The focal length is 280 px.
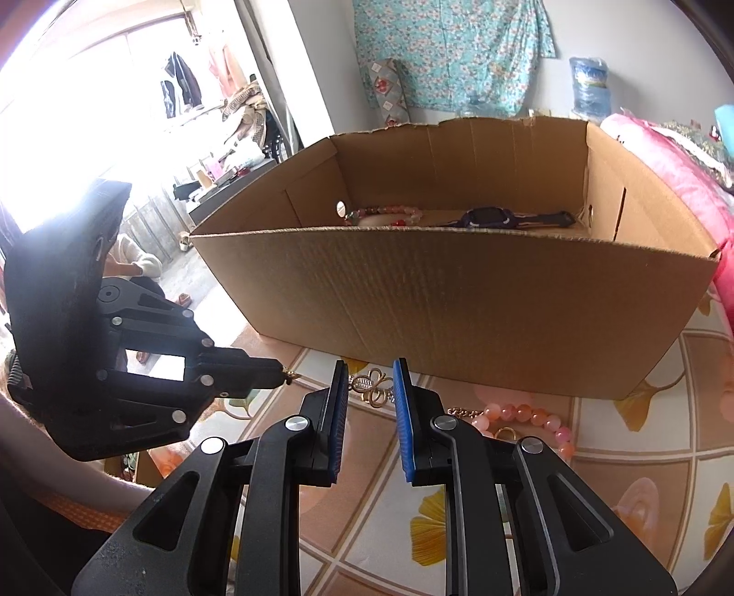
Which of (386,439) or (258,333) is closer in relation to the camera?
(386,439)

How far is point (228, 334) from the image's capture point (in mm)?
256

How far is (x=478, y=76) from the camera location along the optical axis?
129.0 cm

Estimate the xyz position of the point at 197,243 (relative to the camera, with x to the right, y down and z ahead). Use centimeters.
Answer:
(-12.5, -4.1, 16.6)

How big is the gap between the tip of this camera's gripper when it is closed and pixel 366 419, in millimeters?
50

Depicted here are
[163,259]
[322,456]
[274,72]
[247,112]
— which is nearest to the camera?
[322,456]

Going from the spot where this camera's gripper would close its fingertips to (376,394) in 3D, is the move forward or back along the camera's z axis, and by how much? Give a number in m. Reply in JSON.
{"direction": "forward", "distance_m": 0.045}

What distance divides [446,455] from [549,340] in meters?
0.072

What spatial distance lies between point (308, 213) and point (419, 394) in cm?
24.4

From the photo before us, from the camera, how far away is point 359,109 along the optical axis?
5.267ft

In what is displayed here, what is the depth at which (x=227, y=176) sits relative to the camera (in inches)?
49.88

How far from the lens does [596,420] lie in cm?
11.6

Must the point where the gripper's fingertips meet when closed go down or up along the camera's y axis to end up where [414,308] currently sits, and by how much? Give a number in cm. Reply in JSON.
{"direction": "up", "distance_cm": 3.3}

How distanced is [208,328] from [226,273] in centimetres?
13.4

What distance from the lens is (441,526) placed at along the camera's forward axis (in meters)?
0.106

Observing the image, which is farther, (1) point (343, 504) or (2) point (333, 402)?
(1) point (343, 504)

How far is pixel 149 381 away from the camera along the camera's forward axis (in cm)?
10.3

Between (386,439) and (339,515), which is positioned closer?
(339,515)

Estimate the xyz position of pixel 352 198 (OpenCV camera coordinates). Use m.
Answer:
(-0.030, -0.134, 0.349)

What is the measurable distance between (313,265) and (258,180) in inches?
5.83

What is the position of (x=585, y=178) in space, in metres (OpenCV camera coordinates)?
(0.212, -0.125, 0.205)

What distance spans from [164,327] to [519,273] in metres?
0.183

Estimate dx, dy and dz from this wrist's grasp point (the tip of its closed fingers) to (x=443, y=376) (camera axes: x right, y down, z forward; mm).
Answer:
(41, 10, 38)

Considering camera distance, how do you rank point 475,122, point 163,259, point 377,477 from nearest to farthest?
point 377,477, point 475,122, point 163,259

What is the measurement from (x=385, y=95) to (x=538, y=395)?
1.937 m

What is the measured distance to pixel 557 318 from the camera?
9.4 cm

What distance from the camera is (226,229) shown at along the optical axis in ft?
0.643
